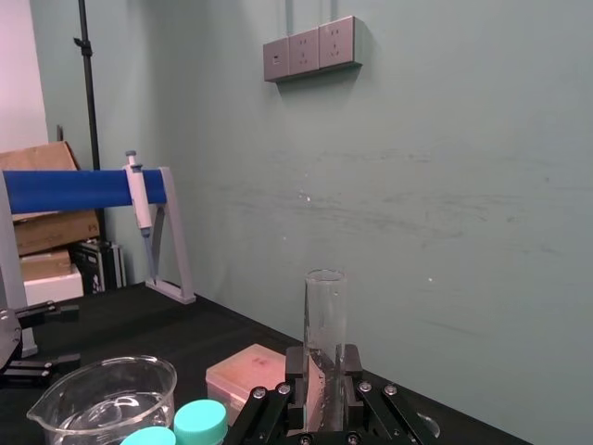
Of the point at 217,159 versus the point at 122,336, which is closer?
the point at 122,336

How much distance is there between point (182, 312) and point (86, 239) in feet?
4.400

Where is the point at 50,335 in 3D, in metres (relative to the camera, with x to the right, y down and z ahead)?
(-0.426, 0.182, 0.616)

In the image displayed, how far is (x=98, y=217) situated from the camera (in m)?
1.261

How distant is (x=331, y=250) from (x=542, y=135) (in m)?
0.486

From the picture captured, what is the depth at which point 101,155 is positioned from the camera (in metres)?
1.767

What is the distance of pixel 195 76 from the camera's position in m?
1.162

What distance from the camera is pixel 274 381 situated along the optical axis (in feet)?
1.300

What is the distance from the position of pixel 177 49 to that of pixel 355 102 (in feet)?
2.465

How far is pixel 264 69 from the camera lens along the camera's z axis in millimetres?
905

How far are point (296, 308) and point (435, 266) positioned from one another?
425 millimetres

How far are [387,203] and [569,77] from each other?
359mm

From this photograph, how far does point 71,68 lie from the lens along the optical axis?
6.333ft

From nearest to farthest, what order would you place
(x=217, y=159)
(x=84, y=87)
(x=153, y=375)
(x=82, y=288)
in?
(x=153, y=375) → (x=217, y=159) → (x=82, y=288) → (x=84, y=87)

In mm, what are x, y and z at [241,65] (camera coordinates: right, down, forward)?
(-163, -453, 1010)

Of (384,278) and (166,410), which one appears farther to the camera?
(384,278)

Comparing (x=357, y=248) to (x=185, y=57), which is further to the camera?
(x=185, y=57)

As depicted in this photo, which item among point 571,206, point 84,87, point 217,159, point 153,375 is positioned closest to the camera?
point 153,375

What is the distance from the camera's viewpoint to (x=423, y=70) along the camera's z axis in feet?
2.227

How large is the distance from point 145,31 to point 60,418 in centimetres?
142.3

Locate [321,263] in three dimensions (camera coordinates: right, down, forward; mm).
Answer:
(54, 88, 914)

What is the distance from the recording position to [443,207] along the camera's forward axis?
691mm

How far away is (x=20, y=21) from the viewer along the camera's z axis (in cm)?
222.9
